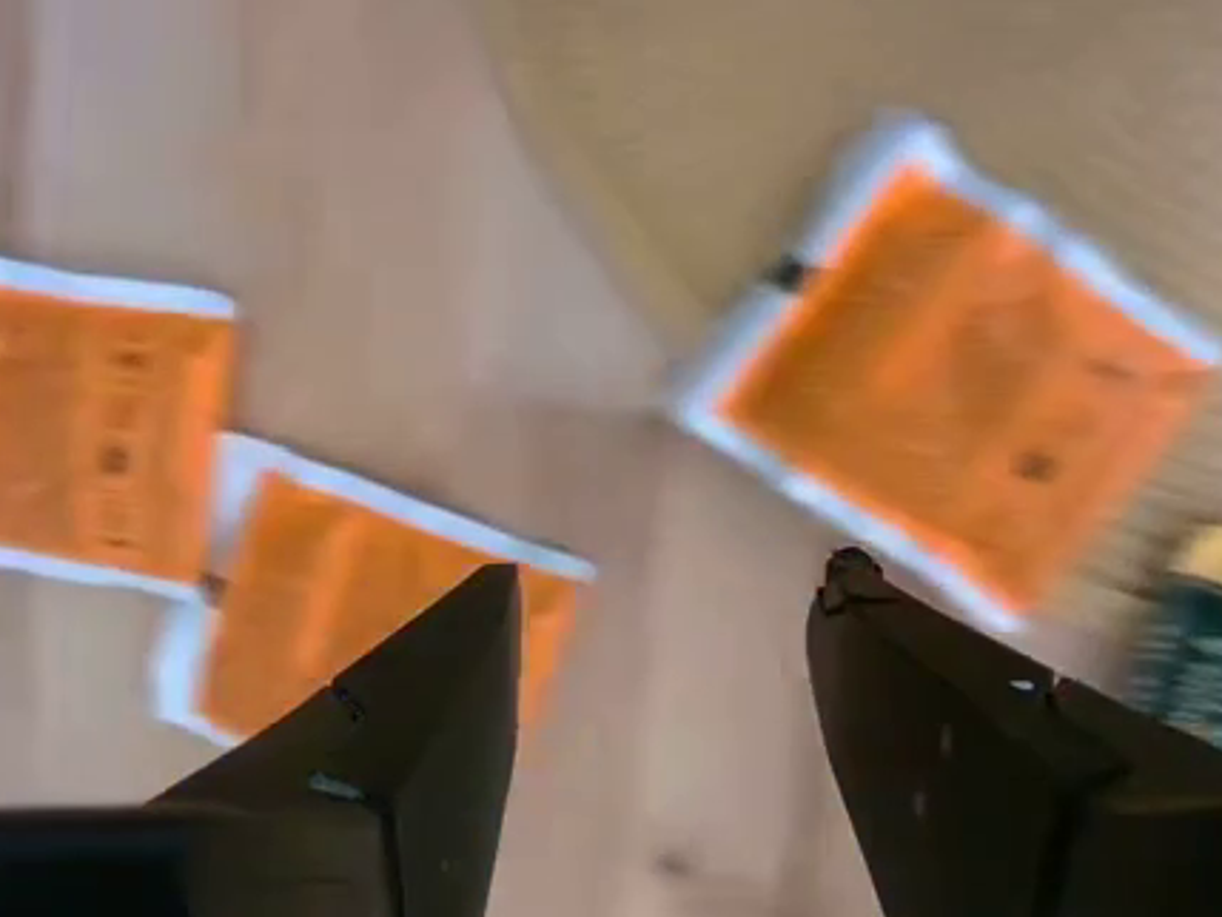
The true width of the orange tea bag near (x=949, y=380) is 7.4 cm.
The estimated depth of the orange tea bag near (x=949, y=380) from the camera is 16.5 cm.
